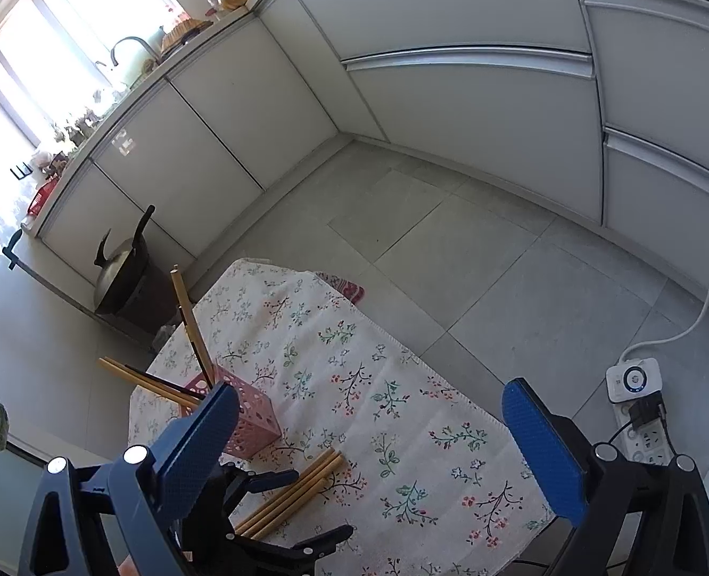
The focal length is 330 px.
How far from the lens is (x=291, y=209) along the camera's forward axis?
1.278 meters

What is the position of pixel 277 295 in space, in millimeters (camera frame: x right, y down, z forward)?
(-124, 12, 519)

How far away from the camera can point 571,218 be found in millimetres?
585

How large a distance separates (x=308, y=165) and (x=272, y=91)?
1.212ft

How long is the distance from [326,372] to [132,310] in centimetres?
94.6

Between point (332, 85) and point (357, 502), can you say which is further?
point (332, 85)

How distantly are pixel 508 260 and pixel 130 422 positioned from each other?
3.001ft

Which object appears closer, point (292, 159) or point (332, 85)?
point (332, 85)

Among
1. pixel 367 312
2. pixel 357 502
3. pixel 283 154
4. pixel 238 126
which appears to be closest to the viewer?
pixel 357 502

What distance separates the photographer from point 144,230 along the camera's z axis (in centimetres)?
110.7

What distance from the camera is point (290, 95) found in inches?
44.19

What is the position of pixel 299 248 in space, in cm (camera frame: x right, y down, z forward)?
(-18.4, -13.2, 108.1)

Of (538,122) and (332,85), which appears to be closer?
(538,122)

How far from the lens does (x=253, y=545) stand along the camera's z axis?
18.4cm

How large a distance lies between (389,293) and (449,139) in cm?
41.0

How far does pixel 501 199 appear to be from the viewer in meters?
0.754

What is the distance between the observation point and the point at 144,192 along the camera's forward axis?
3.402 ft

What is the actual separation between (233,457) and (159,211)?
1.082 meters

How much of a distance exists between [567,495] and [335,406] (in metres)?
0.316

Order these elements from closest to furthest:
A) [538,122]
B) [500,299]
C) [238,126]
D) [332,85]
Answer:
[538,122] < [500,299] < [332,85] < [238,126]

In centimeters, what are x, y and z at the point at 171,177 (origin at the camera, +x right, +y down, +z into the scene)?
(-70.6, -42.4, 106.9)

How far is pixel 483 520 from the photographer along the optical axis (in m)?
0.208

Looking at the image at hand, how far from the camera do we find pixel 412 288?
2.440 feet
